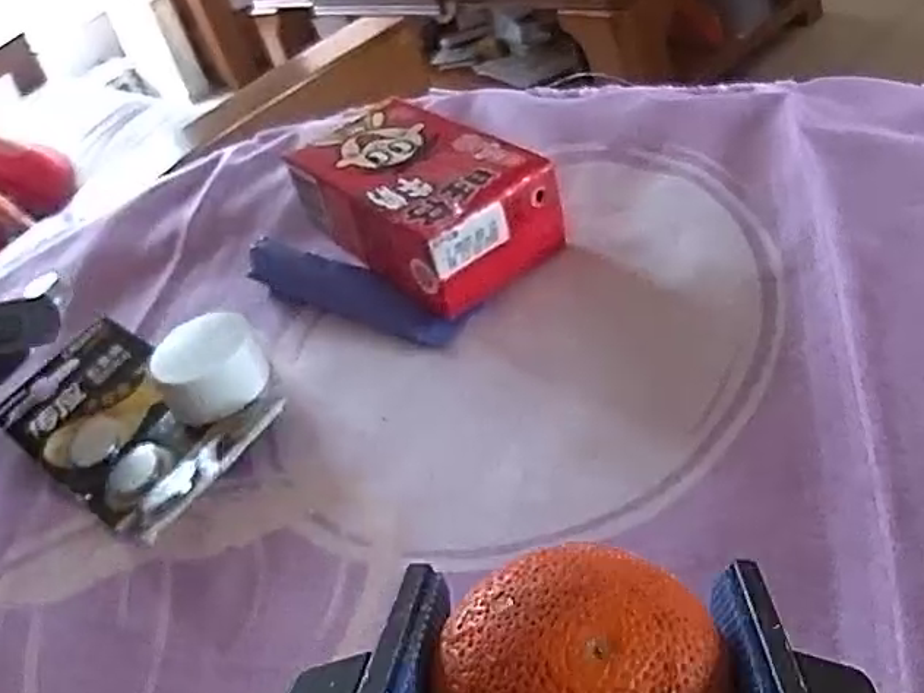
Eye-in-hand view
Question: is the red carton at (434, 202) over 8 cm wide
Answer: no

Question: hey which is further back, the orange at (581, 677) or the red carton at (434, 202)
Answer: the red carton

